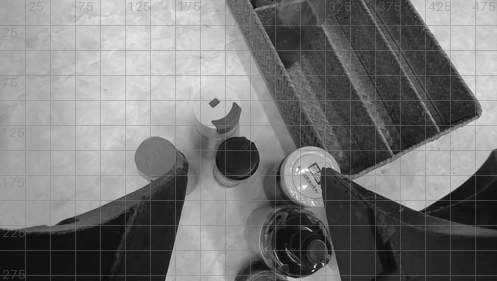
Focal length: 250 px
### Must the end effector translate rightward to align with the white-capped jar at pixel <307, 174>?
Yes

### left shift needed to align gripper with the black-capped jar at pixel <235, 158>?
Yes

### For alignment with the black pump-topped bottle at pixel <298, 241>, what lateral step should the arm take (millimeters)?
Right by 36mm

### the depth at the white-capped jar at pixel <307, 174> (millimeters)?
Approximately 250mm

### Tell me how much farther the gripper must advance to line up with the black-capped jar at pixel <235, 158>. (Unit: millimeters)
Approximately 56mm

